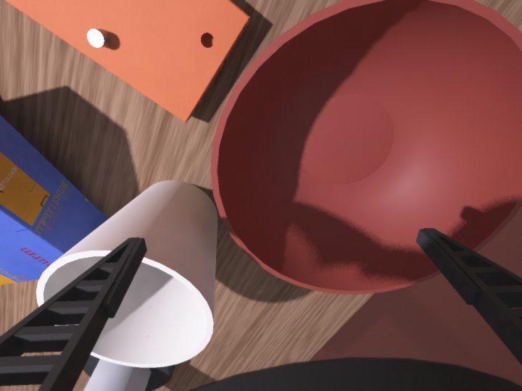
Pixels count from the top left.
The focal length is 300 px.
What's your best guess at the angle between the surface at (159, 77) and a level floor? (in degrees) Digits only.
0

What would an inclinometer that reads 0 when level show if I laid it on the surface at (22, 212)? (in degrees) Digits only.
90

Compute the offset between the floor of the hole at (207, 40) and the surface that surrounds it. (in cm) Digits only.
0.6

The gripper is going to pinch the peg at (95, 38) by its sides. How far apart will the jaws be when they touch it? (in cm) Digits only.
0.8

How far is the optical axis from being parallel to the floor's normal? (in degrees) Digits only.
30

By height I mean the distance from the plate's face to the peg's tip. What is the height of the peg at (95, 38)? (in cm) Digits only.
0.7

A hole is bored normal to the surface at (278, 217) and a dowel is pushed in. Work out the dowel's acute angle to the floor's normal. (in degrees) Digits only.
57

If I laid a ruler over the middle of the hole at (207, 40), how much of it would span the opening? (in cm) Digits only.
0.7

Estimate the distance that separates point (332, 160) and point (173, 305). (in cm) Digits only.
13.4

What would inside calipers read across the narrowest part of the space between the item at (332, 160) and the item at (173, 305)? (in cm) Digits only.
1.7

